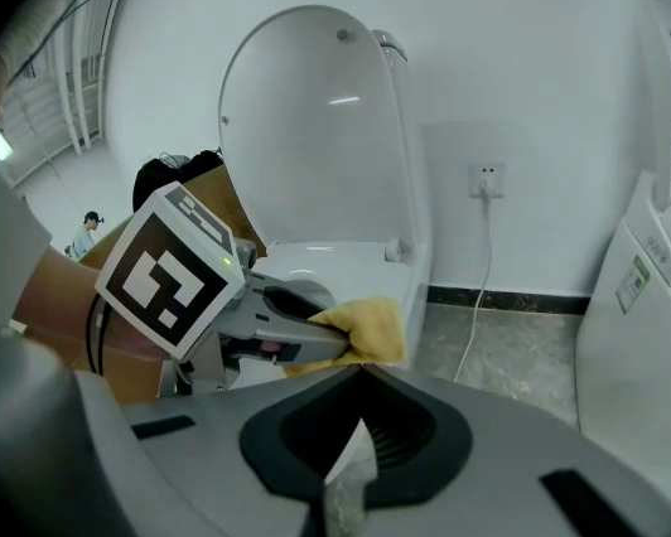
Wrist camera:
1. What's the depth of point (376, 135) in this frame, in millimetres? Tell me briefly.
Measured from the camera, point (376, 135) is 196 millimetres away.
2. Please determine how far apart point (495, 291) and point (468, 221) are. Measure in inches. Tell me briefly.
The real-world distance between point (495, 291) and point (468, 221) is approximately 11 inches.
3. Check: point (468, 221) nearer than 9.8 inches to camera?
No
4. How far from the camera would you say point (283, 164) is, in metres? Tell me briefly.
Measured from the camera, point (283, 164) is 0.29 metres away.
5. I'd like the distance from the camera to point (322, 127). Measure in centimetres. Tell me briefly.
From the lens, point (322, 127) is about 22 centimetres away.
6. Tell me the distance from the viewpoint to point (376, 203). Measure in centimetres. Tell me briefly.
From the viewpoint of this photo, point (376, 203) is 25 centimetres away.
